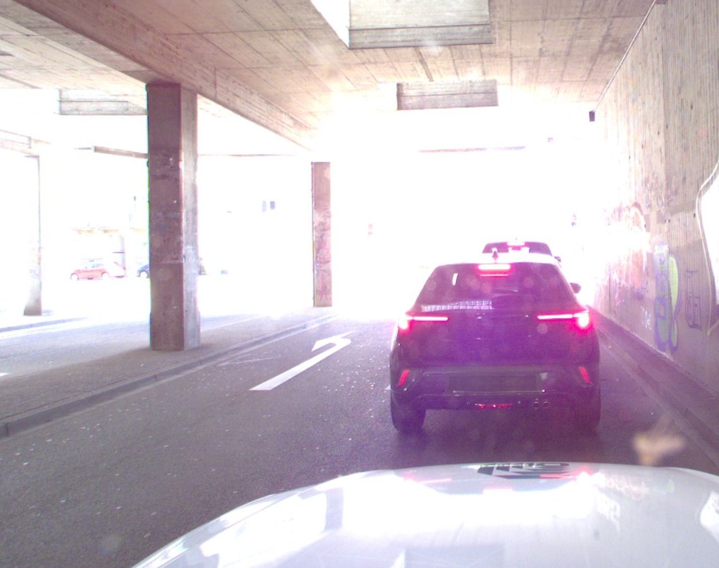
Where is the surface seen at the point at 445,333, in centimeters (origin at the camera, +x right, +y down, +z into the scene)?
(72, 39, 446)

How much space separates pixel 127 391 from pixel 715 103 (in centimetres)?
709

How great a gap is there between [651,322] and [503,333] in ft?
14.7

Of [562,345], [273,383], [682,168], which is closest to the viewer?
[562,345]

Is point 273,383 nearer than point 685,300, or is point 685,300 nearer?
point 685,300

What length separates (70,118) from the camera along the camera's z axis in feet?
49.9

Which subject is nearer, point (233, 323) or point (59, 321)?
point (233, 323)

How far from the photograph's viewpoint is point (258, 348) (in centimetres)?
1007

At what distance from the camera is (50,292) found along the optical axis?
19.0 m

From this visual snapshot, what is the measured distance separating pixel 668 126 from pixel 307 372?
5.64m

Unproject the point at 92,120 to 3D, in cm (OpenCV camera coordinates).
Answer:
(-589, -387, 1531)

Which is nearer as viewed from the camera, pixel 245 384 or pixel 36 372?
pixel 245 384

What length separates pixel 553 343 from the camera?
4.07m

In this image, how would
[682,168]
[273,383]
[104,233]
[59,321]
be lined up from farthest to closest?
1. [104,233]
2. [59,321]
3. [273,383]
4. [682,168]

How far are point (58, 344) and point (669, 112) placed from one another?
448 inches

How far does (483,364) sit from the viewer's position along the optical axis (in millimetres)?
4329

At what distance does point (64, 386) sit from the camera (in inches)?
290

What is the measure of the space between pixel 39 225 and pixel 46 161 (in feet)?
6.03

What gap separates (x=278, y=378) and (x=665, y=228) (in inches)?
209

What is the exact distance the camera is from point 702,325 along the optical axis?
208 inches

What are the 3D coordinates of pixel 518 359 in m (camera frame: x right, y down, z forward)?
(1.26, 0.59, 4.23)

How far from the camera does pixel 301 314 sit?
14.6m

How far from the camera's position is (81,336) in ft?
44.6
